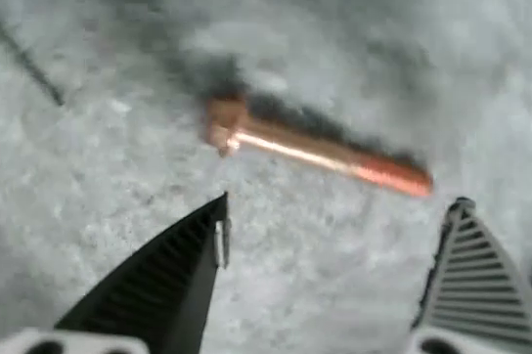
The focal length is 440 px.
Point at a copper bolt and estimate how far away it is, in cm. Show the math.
Location: (234, 127)
Endpoints: (209, 123), (395, 161)
Span in pixels = √((395 - 209)² + (161 - 123)²) = 190 px
True span ≈ 6.1 cm
Distance from the camera = focal length × true span / span in pixels = 440 × 6.1 / 190 = 14.1 cm
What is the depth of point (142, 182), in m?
0.146
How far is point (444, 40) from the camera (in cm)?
13.0
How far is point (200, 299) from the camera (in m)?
0.107
